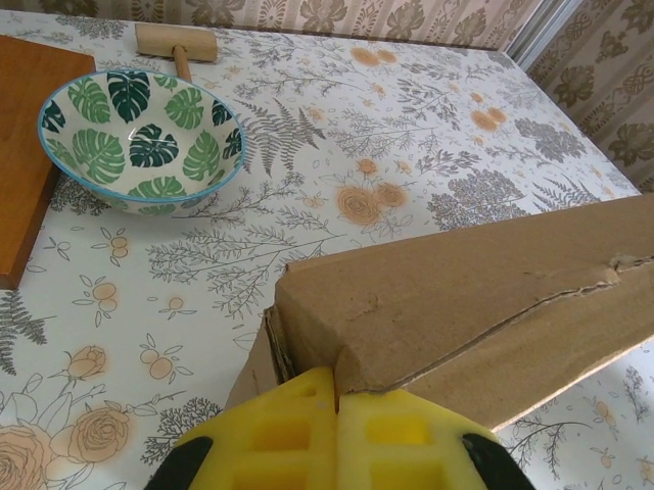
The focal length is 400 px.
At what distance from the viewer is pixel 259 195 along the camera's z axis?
33.2 cm

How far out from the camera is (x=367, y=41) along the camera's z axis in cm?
55.3

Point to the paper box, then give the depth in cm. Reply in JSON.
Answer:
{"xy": [460, 287], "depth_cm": 11.2}

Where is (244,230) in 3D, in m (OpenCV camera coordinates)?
(-0.066, -0.012, 0.307)

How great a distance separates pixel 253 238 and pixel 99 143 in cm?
12.8

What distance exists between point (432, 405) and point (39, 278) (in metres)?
0.255

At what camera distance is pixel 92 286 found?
0.804ft

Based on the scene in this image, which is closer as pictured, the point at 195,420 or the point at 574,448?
the point at 195,420

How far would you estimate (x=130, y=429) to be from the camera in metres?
0.211

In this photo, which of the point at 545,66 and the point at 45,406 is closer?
the point at 45,406

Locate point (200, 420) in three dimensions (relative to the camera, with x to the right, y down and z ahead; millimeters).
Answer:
(-74, 99, 225)

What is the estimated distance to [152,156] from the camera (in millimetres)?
303

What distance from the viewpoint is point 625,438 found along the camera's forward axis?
1.045ft

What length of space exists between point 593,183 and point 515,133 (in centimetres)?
12.7

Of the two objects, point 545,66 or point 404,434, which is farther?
point 545,66

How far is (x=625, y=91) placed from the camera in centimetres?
61.8

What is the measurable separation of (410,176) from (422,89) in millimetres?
182

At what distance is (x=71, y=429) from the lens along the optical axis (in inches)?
7.96
